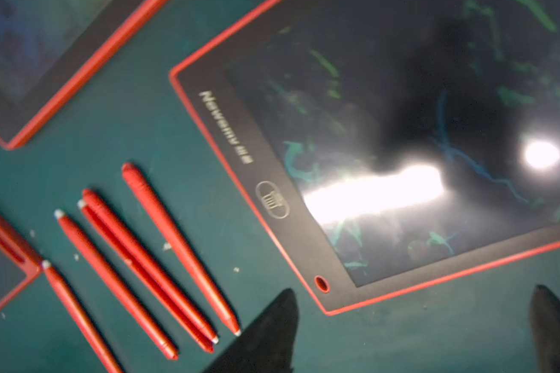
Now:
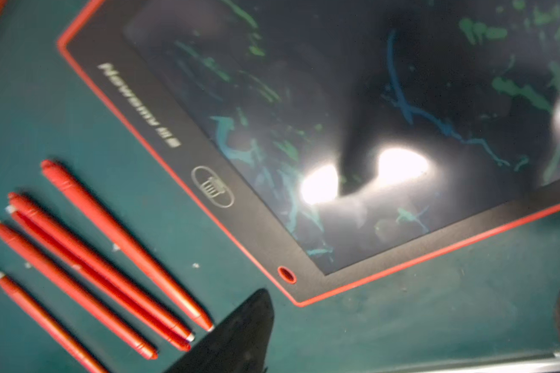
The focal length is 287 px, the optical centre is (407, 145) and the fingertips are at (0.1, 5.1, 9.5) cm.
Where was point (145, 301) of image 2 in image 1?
[181, 300]
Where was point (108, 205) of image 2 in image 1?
[170, 209]
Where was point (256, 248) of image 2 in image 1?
[299, 257]
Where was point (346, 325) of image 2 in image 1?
[367, 337]
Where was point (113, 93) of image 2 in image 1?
[205, 115]
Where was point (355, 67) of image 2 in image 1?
[411, 114]
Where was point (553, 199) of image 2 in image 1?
out of view
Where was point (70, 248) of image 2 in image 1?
[125, 244]
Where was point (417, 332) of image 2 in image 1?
[431, 349]
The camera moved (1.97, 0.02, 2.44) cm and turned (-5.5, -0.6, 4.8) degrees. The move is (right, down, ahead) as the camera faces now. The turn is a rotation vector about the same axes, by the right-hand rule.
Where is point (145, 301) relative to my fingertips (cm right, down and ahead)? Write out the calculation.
In image 1: (181, 300)
Lens distortion: small
Without the rotation = (181, 300) rotated by (5.5, 0.6, -4.8) degrees = (208, 282)
Shift in x = 208 − 145 = 63 px
Pixels from centre = 208 − 407 = -199 px
Depth = (focal length × move right − pixels from centre × move ahead) / shift = (287 × 1.97 − (-199) × 2.44) / 63 = (565.39 − (-485.56)) / 63 = 1050.95 / 63 = 16.7 cm
Right of the camera ≈ -15.2 cm
Down from the camera ≈ 8.5 cm
From the fingertips = (right, down, depth) − fingertips = (-15.2, 8.5, 16.7) − (0.1, 5.1, 9.5) = (-15.3, 3.4, 7.2) cm
Between the fingers? no
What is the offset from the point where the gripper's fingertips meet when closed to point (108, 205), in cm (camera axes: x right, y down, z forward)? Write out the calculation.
In image 1: (170, 209)
Lens distortion: small
Without the rotation = (170, 209) rotated by (5.5, 0.6, -4.8) degrees = (184, 199)
Shift in x = 184 − 108 = 76 px
Pixels from centre = 184 − 407 = -223 px
Depth = (focal length × move right − pixels from centre × move ahead) / shift = (287 × 1.97 − (-223) × 2.44) / 76 = (565.39 − (-544.12)) / 76 = 1109.51 / 76 = 14.6 cm
Right of the camera ≈ -15.2 cm
Down from the camera ≈ 2.9 cm
From the fingertips = (right, down, depth) − fingertips = (-15.2, 2.9, 14.6) − (0.1, 5.1, 9.5) = (-15.3, -2.2, 5.1) cm
Between the fingers? no
